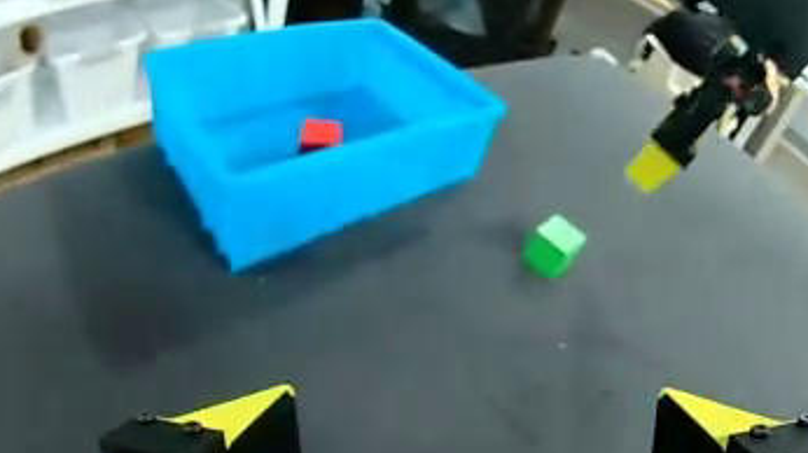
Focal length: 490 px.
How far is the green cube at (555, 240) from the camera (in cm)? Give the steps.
Physical span ~ 4.4 cm
Opposite edges: (533, 269), (571, 222)
Span in pixels = sqrt((571 - 533)**2 + (269 - 222)**2) = 60 px
Depth = focal length * physical span / span in pixels = 490 * 4.4 / 60 = 35.9 cm
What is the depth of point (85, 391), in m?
0.172
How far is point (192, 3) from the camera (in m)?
1.286
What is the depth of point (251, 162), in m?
0.334
